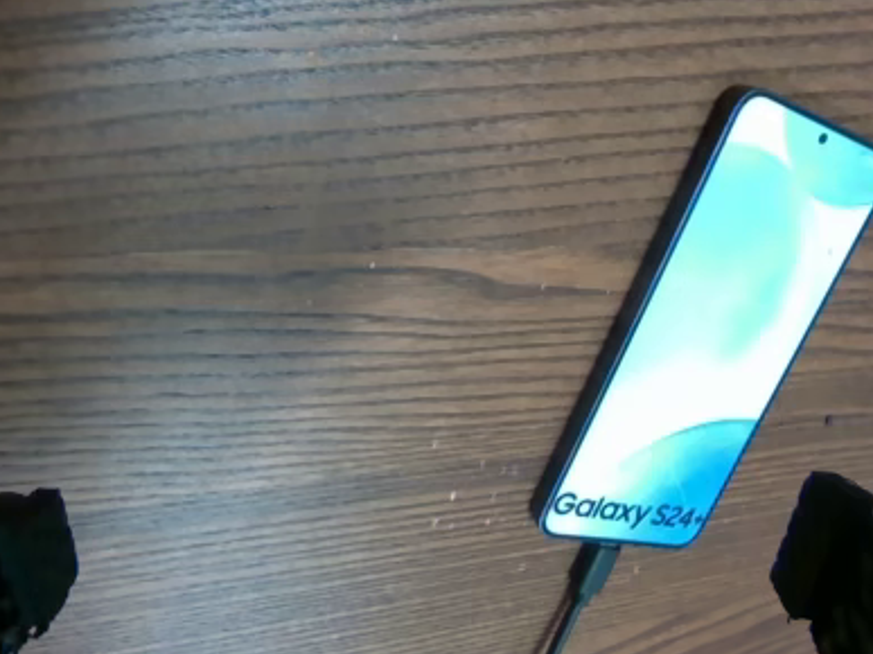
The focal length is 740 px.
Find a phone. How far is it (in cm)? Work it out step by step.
Position in the image: (788, 179)
Edges: (605, 539), (816, 118)
Size in the image = √((816 - 605)² + (539 - 118)²) = 471 px
Physical size ≈ 15.6 cm
Depth = focal length · physical size / size in the image = 740 · 15.6 / 471 = 24.5 cm
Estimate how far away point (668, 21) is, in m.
0.202
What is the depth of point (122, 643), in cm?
21.5
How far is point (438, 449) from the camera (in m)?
0.229
